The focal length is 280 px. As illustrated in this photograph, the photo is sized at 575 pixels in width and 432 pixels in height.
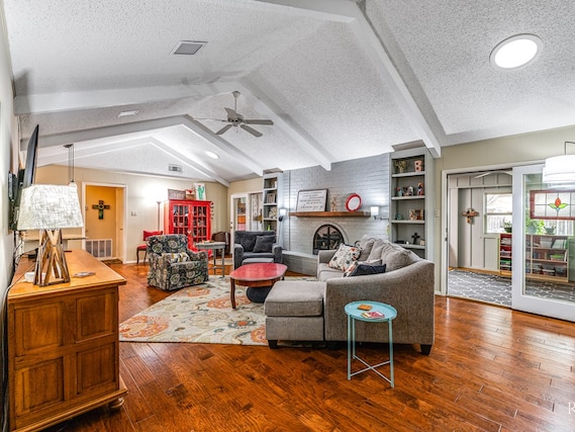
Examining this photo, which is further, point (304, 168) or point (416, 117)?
point (304, 168)

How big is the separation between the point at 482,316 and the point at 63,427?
417 cm

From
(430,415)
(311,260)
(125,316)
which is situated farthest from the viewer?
(311,260)

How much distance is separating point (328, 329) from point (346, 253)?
69.3 inches

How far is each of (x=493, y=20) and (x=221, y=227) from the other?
319 inches

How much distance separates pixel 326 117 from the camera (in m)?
4.48

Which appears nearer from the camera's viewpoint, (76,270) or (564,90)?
(76,270)

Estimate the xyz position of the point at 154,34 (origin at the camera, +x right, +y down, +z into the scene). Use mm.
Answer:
(-1018, -1390, 2188)

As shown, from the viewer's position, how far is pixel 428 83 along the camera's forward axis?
3.23 metres

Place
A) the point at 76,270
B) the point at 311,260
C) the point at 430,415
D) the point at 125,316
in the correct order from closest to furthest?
the point at 430,415 → the point at 76,270 → the point at 125,316 → the point at 311,260

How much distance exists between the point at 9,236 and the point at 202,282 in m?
3.12

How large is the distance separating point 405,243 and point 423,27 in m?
3.27

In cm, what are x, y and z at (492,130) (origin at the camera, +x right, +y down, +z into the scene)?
(278, -116, 365)

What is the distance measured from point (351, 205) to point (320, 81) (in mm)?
2479

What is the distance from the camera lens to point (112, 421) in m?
1.76

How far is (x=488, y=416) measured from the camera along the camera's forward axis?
171cm

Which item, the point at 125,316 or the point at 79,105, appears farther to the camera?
the point at 125,316

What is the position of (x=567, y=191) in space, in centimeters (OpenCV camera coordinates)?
(348, -30, 331)

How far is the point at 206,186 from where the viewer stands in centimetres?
878

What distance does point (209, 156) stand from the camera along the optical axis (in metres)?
7.35

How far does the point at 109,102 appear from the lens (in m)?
3.10

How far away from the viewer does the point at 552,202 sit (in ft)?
11.2

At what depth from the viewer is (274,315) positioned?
2611 millimetres
